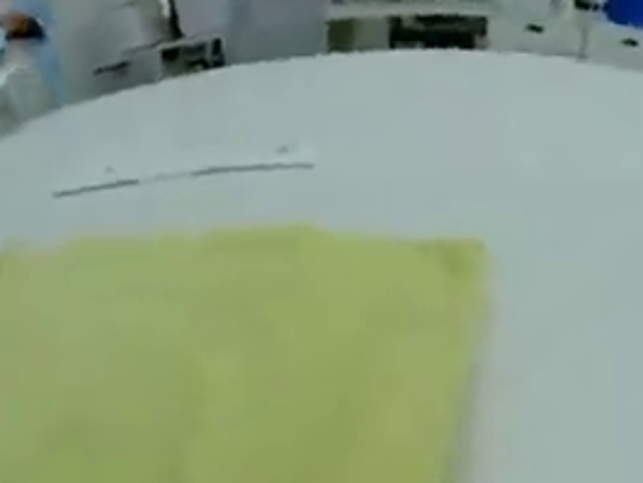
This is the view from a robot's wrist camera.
measured depth of the surface at (389, 134) (centimeters):
45.7
camera range to the surface at (518, 18) (centimeters):
192.9
depth reading for the surface at (6, 127) (centimeters):
112.3
d(the surface at (389, 134), the surface at (518, 18)) (centimeters):
187.1
viewer distance to the surface at (619, 404) (centimeters):
16.4
the surface at (445, 25) observed depth (centimeters):
391.8
line length the surface at (445, 25) to the surface at (297, 161) (centimeters):
404.0
far object the surface at (459, 336) vs the surface at (297, 161):
surface at (297, 161)
